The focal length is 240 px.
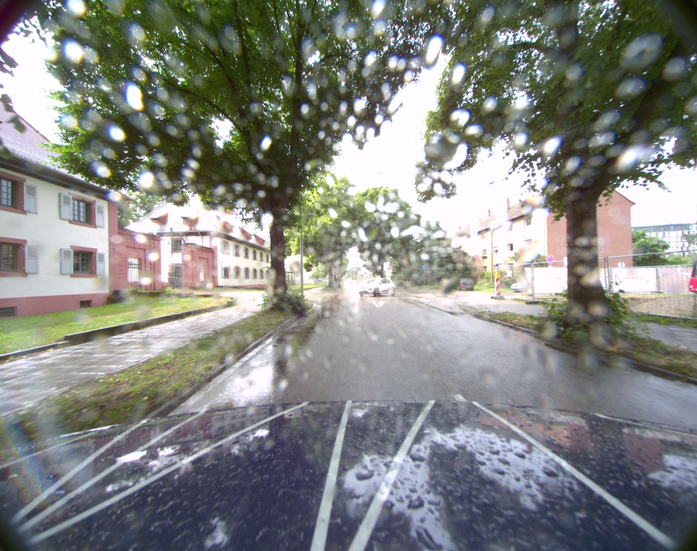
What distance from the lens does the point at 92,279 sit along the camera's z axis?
1455 cm

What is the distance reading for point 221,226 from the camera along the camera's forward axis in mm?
31167

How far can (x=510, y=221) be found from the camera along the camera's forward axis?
3373cm

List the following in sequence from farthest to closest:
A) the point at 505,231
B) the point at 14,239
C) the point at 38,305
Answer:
the point at 505,231
the point at 38,305
the point at 14,239

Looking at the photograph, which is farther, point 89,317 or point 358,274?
point 358,274

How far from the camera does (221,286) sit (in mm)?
27836

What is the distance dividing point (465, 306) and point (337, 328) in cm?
769

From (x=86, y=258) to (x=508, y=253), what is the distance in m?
42.8

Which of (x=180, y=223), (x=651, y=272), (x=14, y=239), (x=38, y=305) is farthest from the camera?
(x=180, y=223)

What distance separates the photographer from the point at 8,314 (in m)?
11.0

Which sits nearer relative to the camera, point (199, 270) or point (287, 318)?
point (287, 318)

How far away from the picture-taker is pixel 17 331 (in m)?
7.24

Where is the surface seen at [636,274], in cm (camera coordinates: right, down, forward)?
(2099, -25, 1790)

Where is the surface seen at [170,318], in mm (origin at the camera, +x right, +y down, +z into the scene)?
(-6360, 1438, 8702)

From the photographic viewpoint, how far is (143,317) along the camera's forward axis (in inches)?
357

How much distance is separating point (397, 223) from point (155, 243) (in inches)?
1239

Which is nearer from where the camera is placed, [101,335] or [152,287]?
[101,335]

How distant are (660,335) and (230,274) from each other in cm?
3393

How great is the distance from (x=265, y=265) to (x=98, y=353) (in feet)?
130

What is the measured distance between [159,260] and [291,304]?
16310 millimetres

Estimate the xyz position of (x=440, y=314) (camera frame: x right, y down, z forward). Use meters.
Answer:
(3.95, 1.58, 10.64)

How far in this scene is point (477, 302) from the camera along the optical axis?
47.3 ft

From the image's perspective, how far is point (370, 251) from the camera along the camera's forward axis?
5000cm
